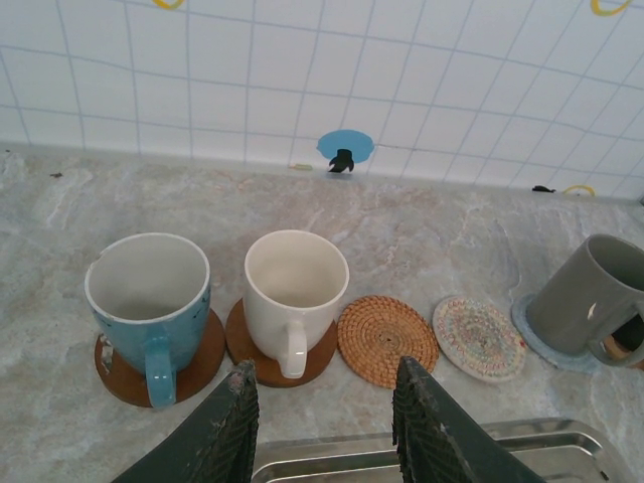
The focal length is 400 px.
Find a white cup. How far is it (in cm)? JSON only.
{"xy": [296, 271], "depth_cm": 35.5}
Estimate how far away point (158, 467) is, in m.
0.05
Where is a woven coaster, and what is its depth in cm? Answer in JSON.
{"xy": [380, 329], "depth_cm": 41.3}
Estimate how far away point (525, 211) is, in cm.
63.6
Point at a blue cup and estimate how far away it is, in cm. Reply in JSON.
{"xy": [148, 281], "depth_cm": 32.0}
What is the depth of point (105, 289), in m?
0.28
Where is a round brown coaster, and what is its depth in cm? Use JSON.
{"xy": [122, 379], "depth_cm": 32.3}
